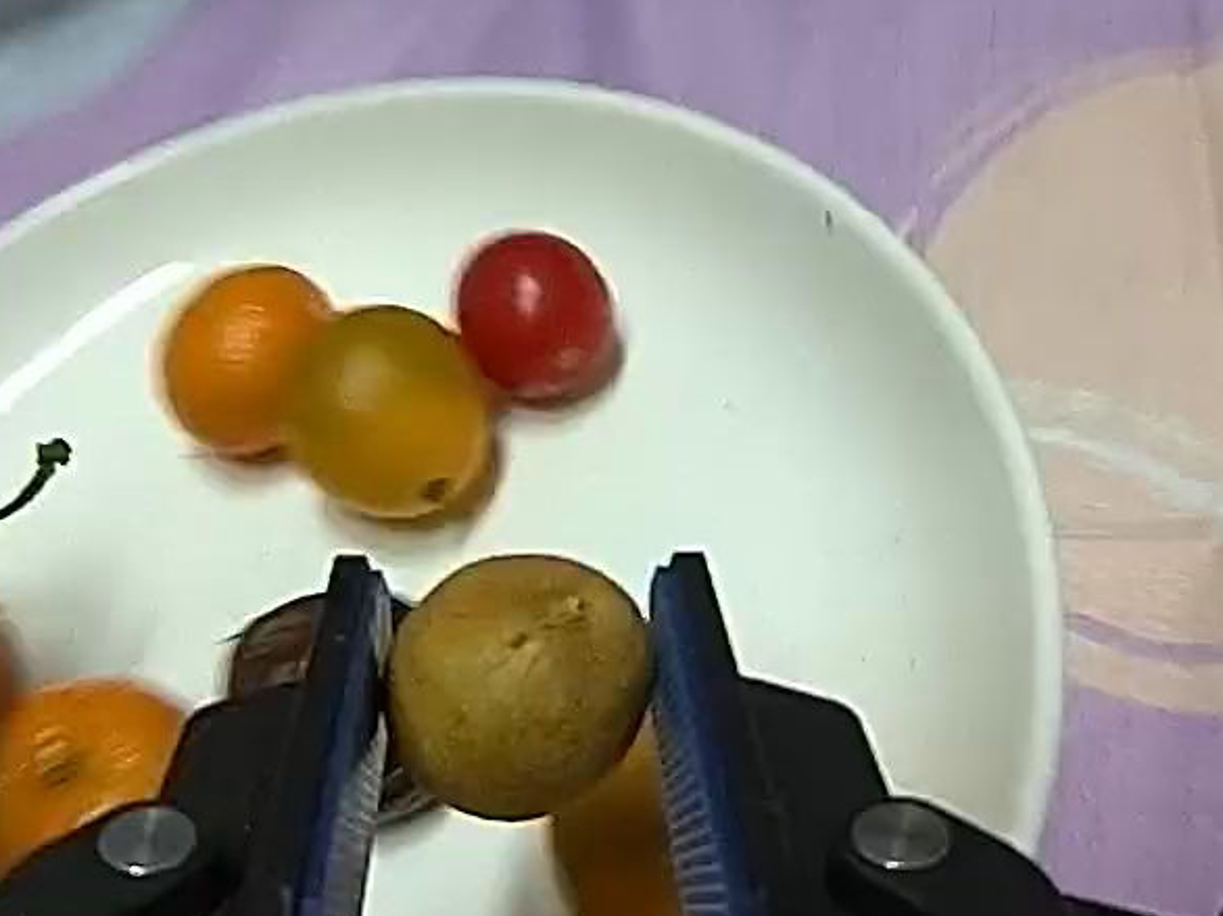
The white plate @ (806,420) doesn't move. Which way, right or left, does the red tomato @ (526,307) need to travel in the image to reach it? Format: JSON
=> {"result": "right"}
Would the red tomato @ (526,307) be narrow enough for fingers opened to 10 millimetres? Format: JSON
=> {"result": false}
